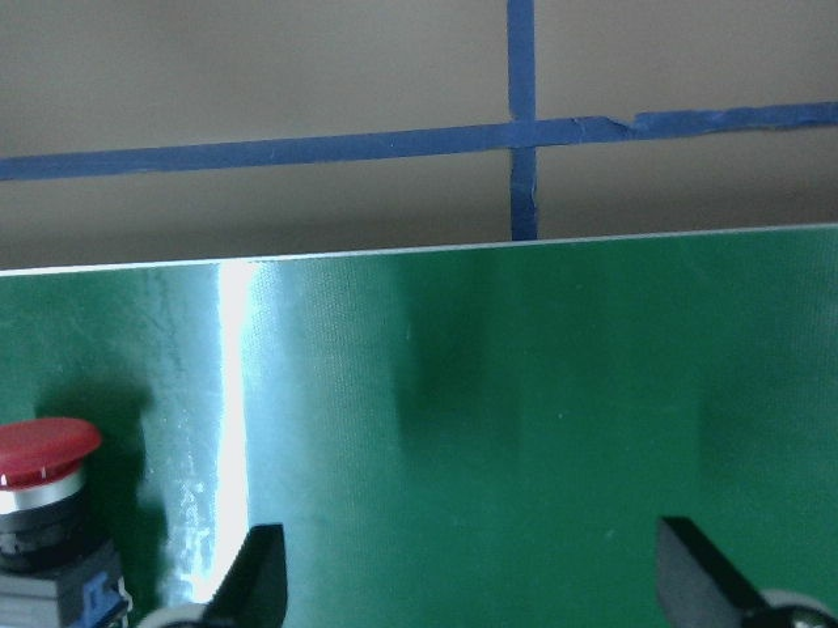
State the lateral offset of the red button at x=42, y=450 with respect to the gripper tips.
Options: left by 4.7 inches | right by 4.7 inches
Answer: left by 4.7 inches
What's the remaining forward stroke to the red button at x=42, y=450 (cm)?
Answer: 1.5 centimeters.
